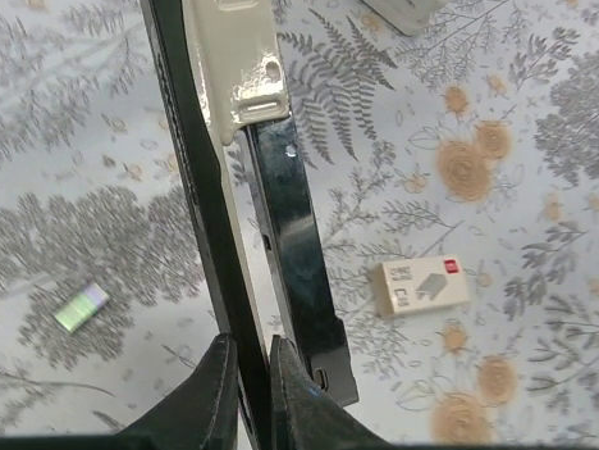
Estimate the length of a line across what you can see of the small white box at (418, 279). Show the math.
Physical size ≈ 3.0 cm
Opposite edges: (414, 259), (424, 309)
Apparent size = √((424 − 414)² + (309 − 259)²) = 51 px
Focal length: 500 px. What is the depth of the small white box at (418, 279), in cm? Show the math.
Depth = focal length × physical size / apparent size = 500 × 3.0 / 51 = 29.4 cm
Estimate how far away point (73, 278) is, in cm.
24.4
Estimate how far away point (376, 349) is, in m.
0.287
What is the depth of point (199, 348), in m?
0.255
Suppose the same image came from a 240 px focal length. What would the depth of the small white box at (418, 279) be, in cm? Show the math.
Depth = focal length × physical size / apparent size = 240 × 3.0 / 51 = 14.1 cm
